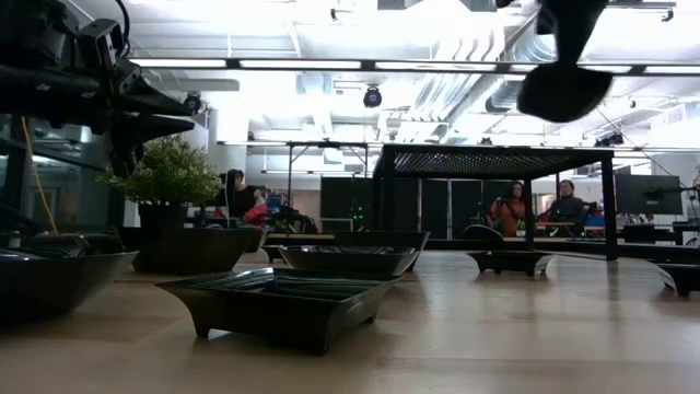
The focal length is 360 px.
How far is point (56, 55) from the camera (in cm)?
40.9
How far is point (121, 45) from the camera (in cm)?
39.4
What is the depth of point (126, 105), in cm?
38.9
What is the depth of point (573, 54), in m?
0.369
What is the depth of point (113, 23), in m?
0.366
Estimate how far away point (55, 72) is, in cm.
39.1
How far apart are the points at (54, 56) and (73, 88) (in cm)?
6.7
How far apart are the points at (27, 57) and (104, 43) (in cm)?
11.2
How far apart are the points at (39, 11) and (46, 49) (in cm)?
4.0
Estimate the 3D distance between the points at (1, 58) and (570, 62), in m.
0.613
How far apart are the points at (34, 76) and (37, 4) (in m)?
0.081
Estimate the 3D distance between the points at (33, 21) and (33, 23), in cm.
0.2
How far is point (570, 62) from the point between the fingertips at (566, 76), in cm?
1.4
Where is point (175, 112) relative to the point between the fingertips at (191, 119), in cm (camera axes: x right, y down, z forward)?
-1.0, -0.5, -2.0
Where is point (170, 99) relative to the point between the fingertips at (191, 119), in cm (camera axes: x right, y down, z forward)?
-2.0, -2.2, -1.3
